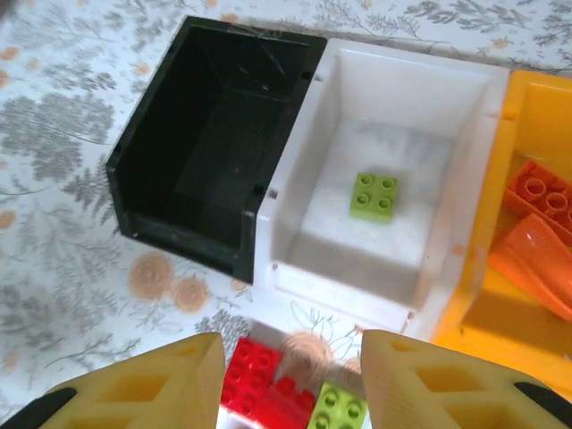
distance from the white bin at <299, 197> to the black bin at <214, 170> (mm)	99
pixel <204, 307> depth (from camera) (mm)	283
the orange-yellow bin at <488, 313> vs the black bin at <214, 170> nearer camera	orange-yellow bin
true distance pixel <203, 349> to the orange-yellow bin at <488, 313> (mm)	234
